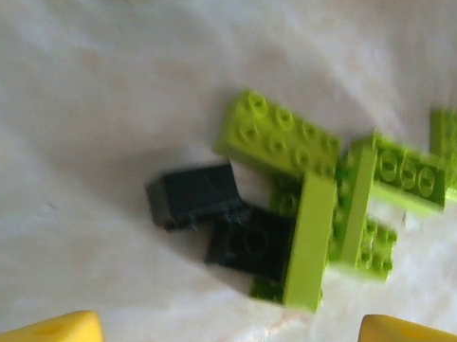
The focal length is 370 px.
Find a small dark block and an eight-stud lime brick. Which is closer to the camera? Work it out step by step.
Small dark block: at (187, 198), depth ≈ 15.0 cm
Eight-stud lime brick: at (265, 135), depth ≈ 18.5 cm
Compare the depths: 15.0 < 18.5
Closer to the camera: small dark block
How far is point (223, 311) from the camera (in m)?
0.18
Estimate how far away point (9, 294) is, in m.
0.15
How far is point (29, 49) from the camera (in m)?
0.16
